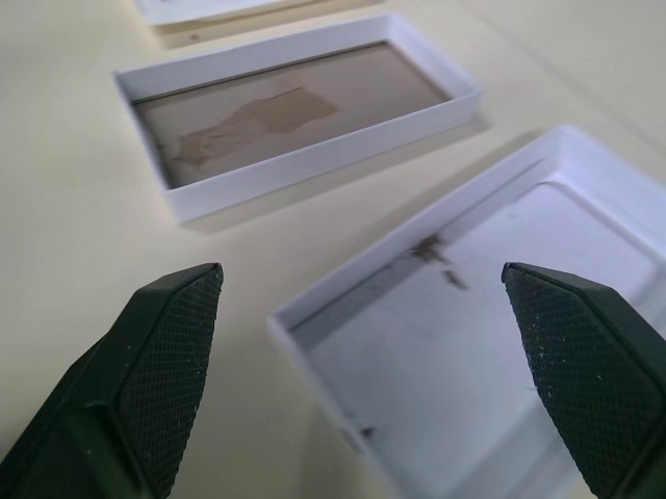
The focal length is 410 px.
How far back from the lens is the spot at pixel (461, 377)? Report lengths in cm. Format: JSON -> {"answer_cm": 16.0}
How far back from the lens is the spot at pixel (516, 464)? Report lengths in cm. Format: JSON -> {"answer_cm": 14.2}
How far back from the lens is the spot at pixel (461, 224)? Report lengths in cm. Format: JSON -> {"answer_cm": 20.6}
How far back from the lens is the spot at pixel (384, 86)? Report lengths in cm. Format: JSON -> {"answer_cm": 26.7}
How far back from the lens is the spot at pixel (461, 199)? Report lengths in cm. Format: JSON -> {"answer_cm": 20.9}
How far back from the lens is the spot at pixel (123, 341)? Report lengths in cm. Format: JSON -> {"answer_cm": 6.4}
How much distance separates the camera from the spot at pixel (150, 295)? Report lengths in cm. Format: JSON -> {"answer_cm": 7.4}
